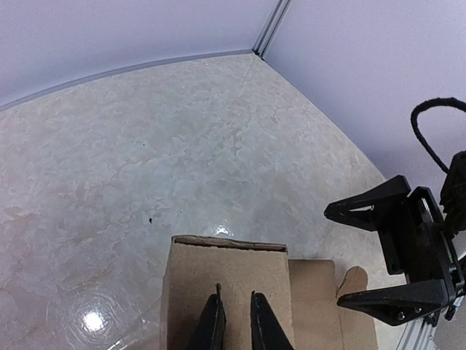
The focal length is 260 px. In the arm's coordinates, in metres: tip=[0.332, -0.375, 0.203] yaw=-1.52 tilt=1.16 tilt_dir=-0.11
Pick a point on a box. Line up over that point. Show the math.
Box: at (245, 267)
Spot straight below the gripper: (228, 307)
Offset right in the image ≈ 0.008 m
Offset up in the image ≈ 0.020 m
Image right, in the arm's axes = (cos(yaw), sin(yaw)) = (cos(-1.52), sin(-1.52)) = (0.051, -0.999)
Image up, in the arm's axes = (-sin(yaw), cos(yaw)) = (0.999, 0.051)
Move = offset right × image right + offset up × image up = 0.008 × (0.051, -0.999) + 0.020 × (0.999, 0.051) = (0.020, -0.007) m
Target = tip + move = (0.332, -0.375) + (0.020, -0.007) = (0.352, -0.382) m
Distance to move = √(0.020² + (-0.007)²) = 0.021 m
Already lined up (within 0.02 m)? 0.021 ≥ 0.02, so no
